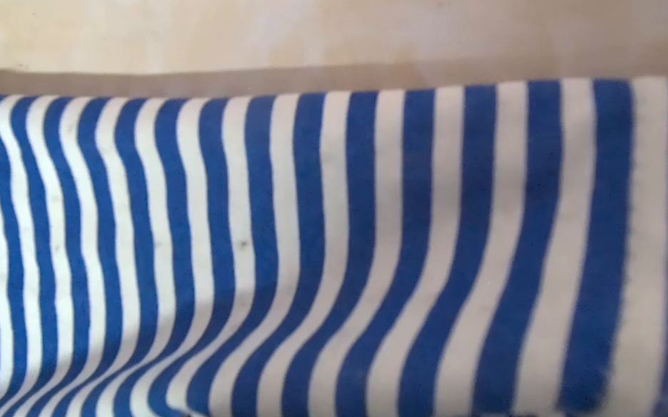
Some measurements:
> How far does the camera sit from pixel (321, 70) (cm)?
9.3
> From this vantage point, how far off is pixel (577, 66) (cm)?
8.3
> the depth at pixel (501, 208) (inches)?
3.1
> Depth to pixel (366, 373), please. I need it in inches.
3.1
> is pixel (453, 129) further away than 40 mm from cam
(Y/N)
Y
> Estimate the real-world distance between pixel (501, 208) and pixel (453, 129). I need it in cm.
1.4
